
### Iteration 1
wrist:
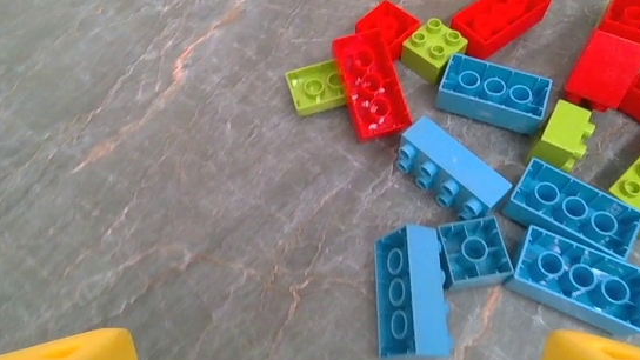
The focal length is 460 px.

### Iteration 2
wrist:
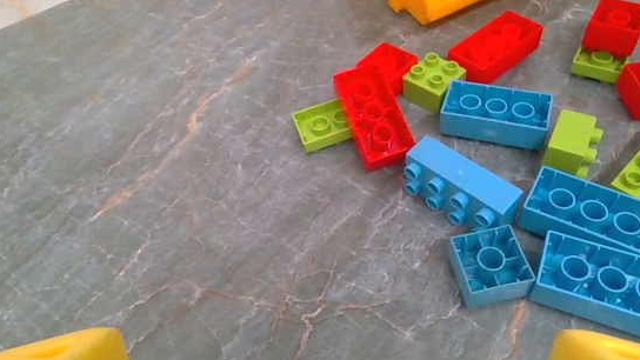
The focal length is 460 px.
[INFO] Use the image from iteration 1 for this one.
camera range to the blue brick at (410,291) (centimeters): 22.8
